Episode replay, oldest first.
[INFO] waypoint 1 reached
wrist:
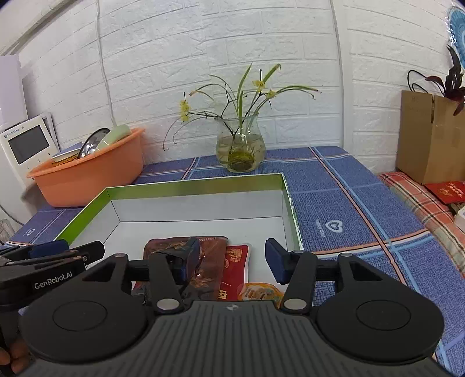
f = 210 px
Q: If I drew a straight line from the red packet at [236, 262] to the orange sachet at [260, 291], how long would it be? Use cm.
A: about 4.6 cm
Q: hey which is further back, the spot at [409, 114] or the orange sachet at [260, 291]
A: the spot at [409, 114]
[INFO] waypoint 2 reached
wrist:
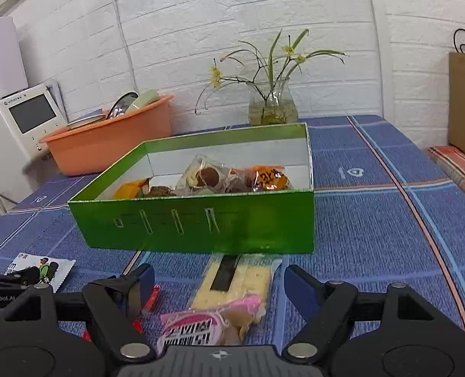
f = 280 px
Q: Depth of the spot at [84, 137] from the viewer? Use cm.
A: about 53.1 cm
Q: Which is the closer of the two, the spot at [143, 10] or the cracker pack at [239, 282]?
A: the cracker pack at [239, 282]
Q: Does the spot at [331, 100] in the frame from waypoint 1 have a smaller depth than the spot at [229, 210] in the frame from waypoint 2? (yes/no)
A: no
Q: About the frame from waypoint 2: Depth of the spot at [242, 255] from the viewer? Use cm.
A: about 25.1 cm
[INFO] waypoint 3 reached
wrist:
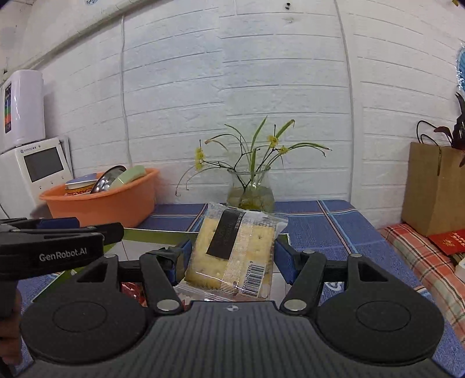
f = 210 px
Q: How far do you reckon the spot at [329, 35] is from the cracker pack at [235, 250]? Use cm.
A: about 60.3 cm
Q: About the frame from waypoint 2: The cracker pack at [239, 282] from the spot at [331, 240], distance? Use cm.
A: about 10.6 cm
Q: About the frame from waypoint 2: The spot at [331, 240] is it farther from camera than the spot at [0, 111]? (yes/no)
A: no
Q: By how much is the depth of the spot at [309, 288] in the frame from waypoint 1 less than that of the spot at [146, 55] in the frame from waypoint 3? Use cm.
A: 45.1 cm
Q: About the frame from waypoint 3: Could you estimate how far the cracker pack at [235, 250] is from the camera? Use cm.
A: about 13.0 cm
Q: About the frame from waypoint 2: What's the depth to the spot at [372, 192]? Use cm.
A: about 32.7 cm
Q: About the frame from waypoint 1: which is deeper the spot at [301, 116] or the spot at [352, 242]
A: the spot at [301, 116]
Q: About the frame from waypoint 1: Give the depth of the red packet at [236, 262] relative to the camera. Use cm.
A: about 21.7 cm
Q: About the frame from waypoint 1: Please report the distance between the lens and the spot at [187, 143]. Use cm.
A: about 58.1 cm
